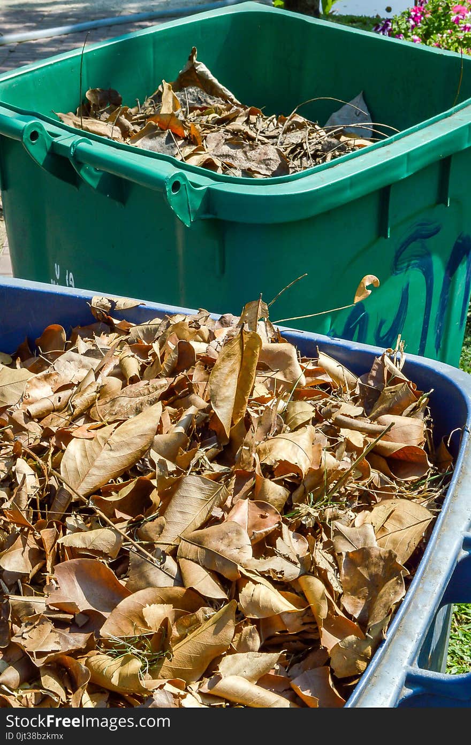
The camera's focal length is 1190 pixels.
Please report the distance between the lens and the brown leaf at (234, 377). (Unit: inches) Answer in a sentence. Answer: The distance from the camera to the brown leaf at (234, 377) is 46in.
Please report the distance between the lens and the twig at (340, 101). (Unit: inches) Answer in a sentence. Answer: The distance from the camera to the twig at (340, 101) is 75in.
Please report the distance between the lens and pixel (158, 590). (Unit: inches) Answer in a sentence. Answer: The distance from the camera to pixel (158, 590) is 42in.
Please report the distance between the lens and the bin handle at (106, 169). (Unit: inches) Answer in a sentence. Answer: The distance from the camera to the bin handle at (106, 169) is 57in.
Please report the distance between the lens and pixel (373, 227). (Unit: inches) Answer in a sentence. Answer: The distance from the camera to pixel (373, 227) is 58in.
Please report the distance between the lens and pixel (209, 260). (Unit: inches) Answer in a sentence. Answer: The distance from the camera to pixel (209, 260) is 56in.
